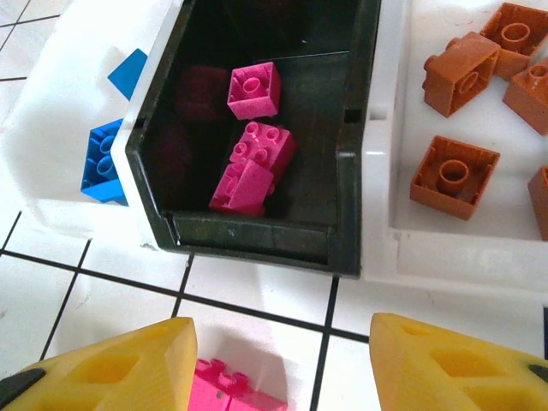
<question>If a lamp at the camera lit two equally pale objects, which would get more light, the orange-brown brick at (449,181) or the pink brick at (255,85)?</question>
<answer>the orange-brown brick</answer>
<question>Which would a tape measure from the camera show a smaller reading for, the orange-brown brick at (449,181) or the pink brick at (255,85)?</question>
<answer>the orange-brown brick</answer>
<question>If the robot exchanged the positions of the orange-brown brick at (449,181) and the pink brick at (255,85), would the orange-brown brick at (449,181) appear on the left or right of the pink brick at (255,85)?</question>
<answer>left</answer>
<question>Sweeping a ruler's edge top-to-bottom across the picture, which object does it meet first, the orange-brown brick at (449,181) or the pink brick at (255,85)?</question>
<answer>the pink brick</answer>
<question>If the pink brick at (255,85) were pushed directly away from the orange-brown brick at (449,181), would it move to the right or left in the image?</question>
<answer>left</answer>
